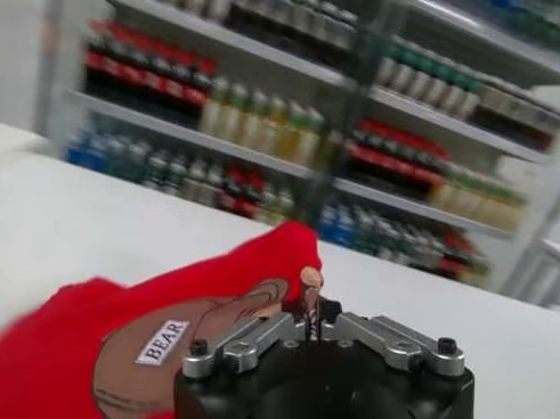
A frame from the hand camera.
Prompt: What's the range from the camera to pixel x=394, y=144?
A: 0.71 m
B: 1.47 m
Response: B

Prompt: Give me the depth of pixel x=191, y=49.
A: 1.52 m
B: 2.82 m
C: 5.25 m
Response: A

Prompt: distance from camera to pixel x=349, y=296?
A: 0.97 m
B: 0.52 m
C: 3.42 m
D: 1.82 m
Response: B

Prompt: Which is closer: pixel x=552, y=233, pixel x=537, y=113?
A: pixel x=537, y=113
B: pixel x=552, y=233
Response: A

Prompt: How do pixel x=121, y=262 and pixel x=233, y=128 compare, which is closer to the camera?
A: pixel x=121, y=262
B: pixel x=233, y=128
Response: A

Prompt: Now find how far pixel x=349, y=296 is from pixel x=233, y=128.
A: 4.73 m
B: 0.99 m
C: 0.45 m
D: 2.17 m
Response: B

